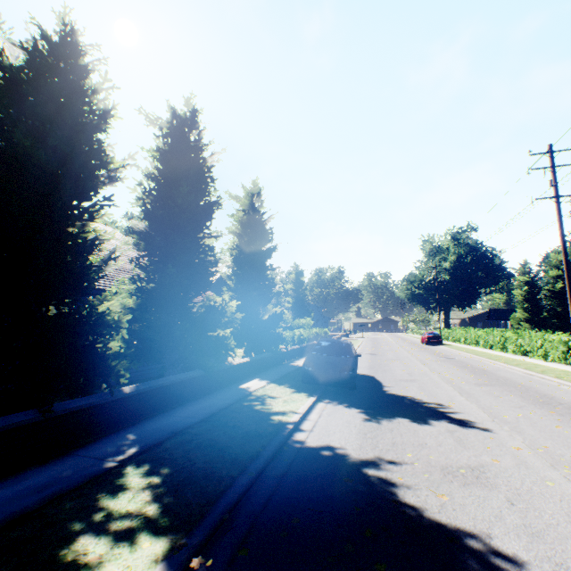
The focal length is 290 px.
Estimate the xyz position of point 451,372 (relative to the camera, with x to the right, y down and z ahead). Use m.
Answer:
(8.17, 4.27, 14.02)

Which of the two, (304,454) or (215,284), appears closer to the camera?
(304,454)

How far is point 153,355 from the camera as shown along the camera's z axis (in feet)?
28.5

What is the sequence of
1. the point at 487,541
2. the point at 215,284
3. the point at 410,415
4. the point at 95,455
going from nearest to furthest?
the point at 487,541, the point at 95,455, the point at 410,415, the point at 215,284

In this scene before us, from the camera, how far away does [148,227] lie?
1005 cm

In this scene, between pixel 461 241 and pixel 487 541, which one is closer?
pixel 487 541

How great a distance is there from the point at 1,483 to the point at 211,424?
324 cm

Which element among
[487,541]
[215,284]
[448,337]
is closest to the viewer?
[487,541]

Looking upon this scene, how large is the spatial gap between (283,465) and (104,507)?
246 cm

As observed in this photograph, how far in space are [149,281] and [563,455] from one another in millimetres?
10821

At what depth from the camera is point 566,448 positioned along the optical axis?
5.27 metres

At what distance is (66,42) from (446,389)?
47.8 ft

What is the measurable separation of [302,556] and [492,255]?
71536mm

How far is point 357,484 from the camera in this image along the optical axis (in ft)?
13.3

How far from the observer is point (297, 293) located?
205 ft

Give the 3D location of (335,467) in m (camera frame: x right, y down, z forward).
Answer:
(0.79, 2.89, 4.53)

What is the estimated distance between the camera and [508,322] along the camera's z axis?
66438mm

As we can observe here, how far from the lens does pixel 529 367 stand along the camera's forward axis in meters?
15.3

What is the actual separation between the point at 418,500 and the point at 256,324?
1288 centimetres

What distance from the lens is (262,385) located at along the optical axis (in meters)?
10.2

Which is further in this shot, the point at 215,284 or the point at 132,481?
the point at 215,284

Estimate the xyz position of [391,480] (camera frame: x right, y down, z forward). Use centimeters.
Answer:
(154, 284, 416)

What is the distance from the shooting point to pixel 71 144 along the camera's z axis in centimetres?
600
